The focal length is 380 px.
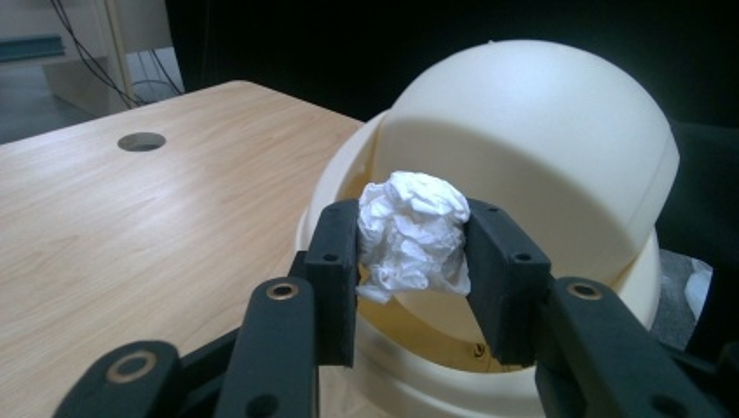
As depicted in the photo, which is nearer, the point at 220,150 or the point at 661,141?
the point at 661,141

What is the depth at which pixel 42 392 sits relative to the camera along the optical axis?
0.21 meters

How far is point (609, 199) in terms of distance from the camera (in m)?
0.11

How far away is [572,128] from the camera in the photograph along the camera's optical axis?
0.12m

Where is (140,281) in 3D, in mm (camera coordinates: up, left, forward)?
(-54, 172, 282)

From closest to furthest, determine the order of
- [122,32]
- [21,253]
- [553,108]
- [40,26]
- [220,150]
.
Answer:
[553,108] → [21,253] → [220,150] → [40,26] → [122,32]

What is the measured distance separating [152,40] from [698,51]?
5.458 ft

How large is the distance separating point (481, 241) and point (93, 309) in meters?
0.28

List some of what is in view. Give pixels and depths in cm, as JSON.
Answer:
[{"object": "crumpled paper ball", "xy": [413, 234], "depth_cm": 9.3}]

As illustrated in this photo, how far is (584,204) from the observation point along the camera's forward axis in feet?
0.38

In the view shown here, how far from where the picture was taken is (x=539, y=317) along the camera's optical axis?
2.92 inches

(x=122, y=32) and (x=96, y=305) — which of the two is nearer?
(x=96, y=305)

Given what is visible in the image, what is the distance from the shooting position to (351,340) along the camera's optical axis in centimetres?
7.8

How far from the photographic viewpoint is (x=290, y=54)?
3.937 ft

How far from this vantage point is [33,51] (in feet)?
3.82

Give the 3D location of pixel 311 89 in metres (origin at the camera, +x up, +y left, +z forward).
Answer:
(0.384, 0.189, 1.213)

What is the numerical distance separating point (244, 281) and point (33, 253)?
6.34 inches

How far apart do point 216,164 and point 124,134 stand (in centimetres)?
12.7
